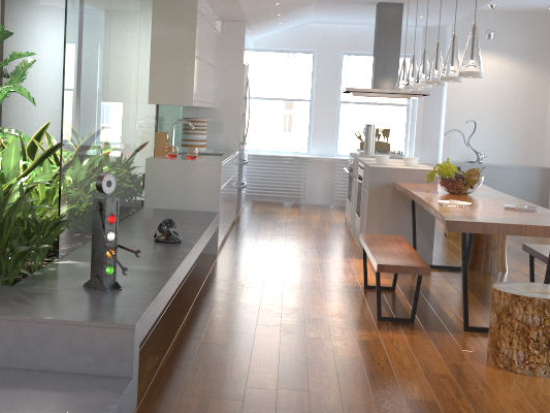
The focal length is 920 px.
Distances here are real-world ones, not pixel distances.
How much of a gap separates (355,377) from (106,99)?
2.76 m

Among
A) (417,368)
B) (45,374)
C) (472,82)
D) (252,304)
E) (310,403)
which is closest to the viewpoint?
(45,374)

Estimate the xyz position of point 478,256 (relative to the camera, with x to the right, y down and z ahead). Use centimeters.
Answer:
(172, 43, 799)

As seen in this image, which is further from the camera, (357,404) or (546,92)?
(546,92)

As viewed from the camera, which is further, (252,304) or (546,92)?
(546,92)

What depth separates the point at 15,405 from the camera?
3.27 meters

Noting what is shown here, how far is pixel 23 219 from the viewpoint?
15.9 feet

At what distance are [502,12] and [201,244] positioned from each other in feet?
24.0

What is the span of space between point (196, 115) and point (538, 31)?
4.85 meters

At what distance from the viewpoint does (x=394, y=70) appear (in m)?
10.3

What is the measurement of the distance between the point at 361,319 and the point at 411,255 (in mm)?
554

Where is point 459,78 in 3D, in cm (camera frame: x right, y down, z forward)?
(128, -89, 653)

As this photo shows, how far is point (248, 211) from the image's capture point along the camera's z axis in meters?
11.7

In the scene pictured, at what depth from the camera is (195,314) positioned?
562 cm

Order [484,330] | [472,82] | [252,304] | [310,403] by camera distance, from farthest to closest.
1. [472,82]
2. [252,304]
3. [484,330]
4. [310,403]

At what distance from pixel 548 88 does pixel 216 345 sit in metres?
8.68

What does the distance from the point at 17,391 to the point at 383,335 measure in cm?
257

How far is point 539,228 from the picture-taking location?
5252 mm

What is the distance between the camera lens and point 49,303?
3987 millimetres

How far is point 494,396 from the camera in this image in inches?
171

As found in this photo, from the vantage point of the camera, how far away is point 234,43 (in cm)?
1032

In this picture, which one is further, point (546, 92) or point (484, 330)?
point (546, 92)

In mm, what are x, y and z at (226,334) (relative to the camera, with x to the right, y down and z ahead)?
(-276, 721, 5185)
